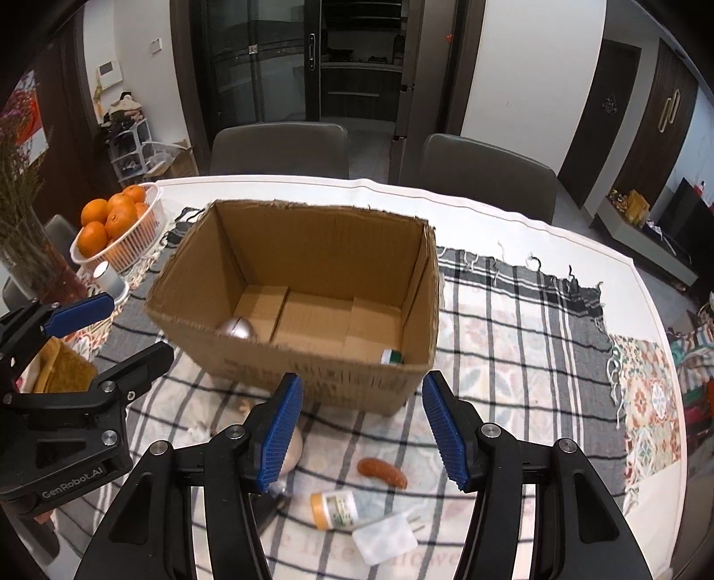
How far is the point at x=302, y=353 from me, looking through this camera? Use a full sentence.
The point at x=302, y=353 is at a depth of 164 mm.
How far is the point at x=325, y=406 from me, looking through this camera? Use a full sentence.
The point at x=325, y=406 is at a depth of 290 mm.
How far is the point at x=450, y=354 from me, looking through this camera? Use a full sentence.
The point at x=450, y=354 is at a depth of 333 mm.
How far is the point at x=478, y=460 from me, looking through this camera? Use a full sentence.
The point at x=478, y=460 is at a depth of 62 mm.
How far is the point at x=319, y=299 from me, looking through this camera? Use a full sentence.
The point at x=319, y=299 is at a depth of 364 mm.
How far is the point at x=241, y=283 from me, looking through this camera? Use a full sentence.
The point at x=241, y=283 is at a depth of 355 mm.
